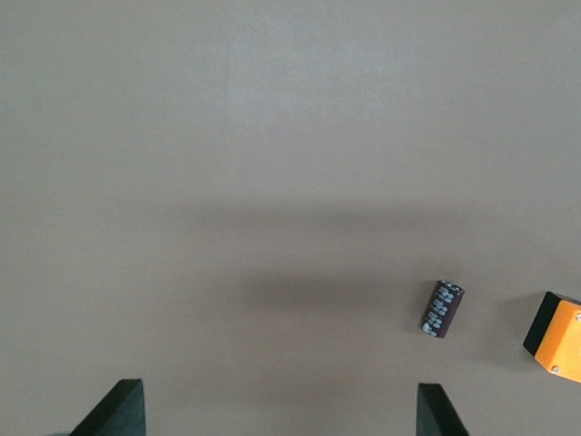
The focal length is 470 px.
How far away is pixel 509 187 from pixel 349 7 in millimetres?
266

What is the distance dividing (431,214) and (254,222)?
20.3 cm

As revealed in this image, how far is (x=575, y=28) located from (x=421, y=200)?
246 mm

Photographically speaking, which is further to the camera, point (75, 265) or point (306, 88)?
point (75, 265)

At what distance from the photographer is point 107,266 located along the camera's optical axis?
55.5cm

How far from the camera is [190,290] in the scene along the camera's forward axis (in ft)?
1.826

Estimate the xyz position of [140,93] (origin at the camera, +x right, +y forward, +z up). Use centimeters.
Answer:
(-16.3, 51.7, 13.6)

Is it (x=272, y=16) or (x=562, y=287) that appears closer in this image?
(x=272, y=16)

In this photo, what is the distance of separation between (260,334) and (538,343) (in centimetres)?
32.8

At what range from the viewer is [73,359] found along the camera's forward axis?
0.579m

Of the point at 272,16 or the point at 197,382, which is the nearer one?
the point at 272,16

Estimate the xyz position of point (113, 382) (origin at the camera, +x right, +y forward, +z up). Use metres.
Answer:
(-0.218, 0.583, -0.204)

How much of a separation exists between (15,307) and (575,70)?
70.0cm

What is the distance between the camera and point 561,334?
1.612 feet

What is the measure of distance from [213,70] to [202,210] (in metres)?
0.154

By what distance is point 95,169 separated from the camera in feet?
1.754

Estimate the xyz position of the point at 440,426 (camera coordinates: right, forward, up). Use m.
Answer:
(0.039, 0.117, -0.054)

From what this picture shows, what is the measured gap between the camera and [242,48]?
19.82 inches

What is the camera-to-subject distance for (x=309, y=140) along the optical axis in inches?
20.40

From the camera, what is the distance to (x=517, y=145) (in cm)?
50.9

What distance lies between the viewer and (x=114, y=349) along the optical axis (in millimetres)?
575
